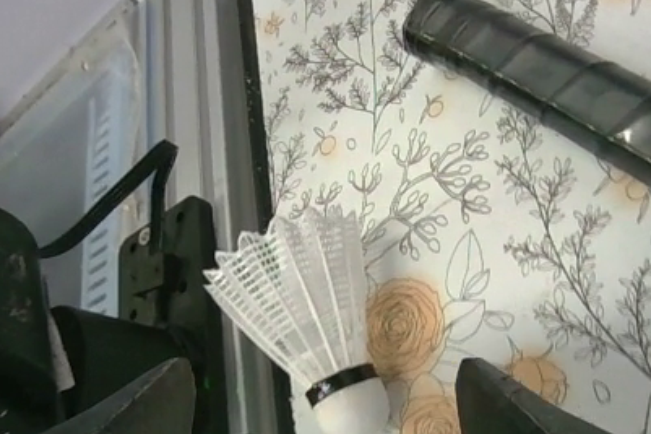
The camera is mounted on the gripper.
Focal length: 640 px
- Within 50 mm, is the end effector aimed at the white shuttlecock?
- Yes
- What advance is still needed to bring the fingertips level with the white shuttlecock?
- Roughly 59 mm.
